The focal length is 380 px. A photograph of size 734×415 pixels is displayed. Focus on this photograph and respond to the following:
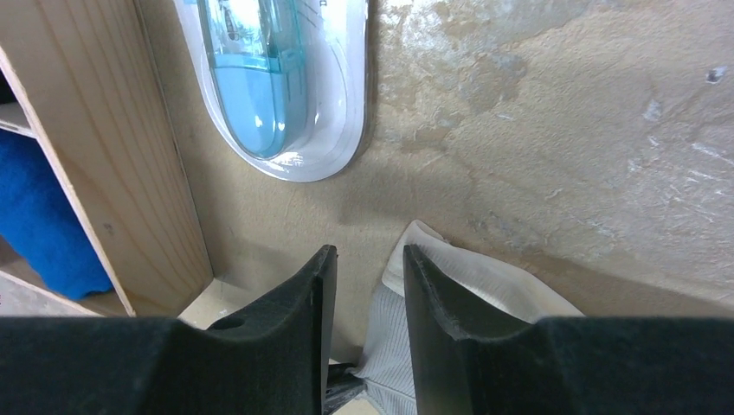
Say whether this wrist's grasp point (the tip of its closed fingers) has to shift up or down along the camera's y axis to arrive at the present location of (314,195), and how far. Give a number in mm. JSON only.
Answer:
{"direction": "up", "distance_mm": 23}

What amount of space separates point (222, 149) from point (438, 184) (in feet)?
0.314

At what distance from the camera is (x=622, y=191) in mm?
112

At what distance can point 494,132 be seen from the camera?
0.383 feet

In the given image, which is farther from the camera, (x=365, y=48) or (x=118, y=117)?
(x=118, y=117)

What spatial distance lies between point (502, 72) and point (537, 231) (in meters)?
0.055

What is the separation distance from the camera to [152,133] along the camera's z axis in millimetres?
159

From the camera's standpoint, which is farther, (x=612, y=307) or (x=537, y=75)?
(x=612, y=307)

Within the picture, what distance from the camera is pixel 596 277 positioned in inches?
5.14

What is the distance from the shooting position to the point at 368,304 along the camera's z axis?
185mm

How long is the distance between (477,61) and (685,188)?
69mm

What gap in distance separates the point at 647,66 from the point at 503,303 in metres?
0.091

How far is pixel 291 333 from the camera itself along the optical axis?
0.068m

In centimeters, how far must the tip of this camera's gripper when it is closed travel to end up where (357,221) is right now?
1.5

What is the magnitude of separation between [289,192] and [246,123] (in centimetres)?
4.5

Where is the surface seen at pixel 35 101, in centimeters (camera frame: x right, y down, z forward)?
(-10.6, -3.5, 11.6)

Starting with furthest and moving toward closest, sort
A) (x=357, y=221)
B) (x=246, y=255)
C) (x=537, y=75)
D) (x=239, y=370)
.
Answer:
(x=246, y=255), (x=357, y=221), (x=537, y=75), (x=239, y=370)

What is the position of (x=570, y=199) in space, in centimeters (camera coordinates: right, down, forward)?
(6.3, -0.5, 11.9)

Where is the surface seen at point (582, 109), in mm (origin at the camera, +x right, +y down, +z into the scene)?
(58, -29, 104)

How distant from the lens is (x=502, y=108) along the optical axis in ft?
0.367

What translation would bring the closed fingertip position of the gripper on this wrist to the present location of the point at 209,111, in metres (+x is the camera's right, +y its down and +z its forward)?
(-0.065, -0.057, 0.001)

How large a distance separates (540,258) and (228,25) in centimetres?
12.7

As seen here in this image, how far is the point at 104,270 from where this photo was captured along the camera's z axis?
174 mm

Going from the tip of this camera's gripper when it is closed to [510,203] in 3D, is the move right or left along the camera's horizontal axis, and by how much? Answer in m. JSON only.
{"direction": "right", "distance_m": 0.048}

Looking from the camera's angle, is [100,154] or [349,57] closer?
[349,57]

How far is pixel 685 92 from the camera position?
0.093m

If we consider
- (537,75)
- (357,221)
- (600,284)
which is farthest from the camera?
(357,221)
